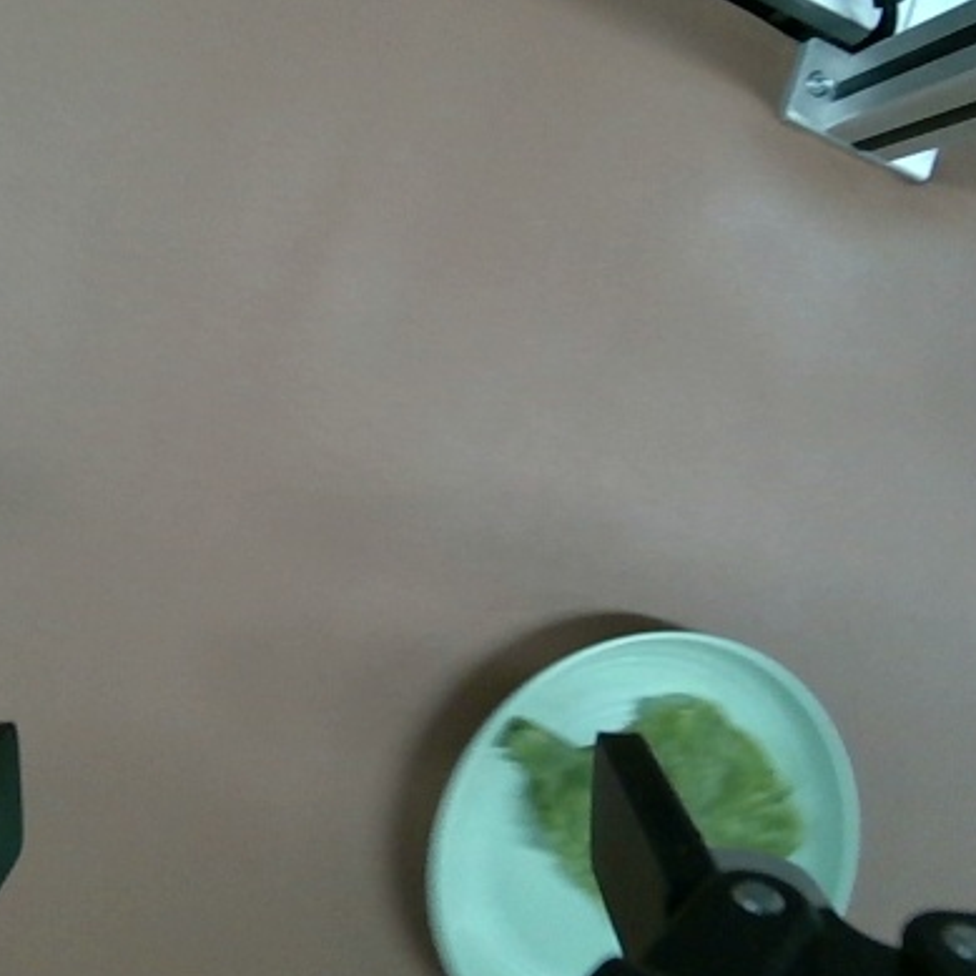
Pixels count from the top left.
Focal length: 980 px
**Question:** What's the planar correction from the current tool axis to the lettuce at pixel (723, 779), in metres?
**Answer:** right 0.171 metres, down 0.130 metres

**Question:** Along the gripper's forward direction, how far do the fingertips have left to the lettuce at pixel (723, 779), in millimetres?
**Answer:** approximately 266 millimetres

